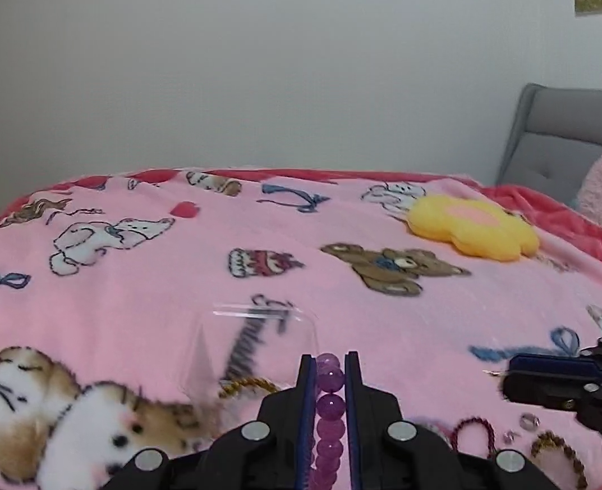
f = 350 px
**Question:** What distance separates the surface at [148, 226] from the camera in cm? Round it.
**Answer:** Roughly 65 centimeters.

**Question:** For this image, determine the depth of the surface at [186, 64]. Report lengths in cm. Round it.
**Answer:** It's about 118 centimeters away.

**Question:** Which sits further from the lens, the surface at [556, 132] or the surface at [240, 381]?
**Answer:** The surface at [556, 132].

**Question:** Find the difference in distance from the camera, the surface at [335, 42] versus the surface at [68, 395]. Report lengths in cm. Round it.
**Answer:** 97 centimeters behind.

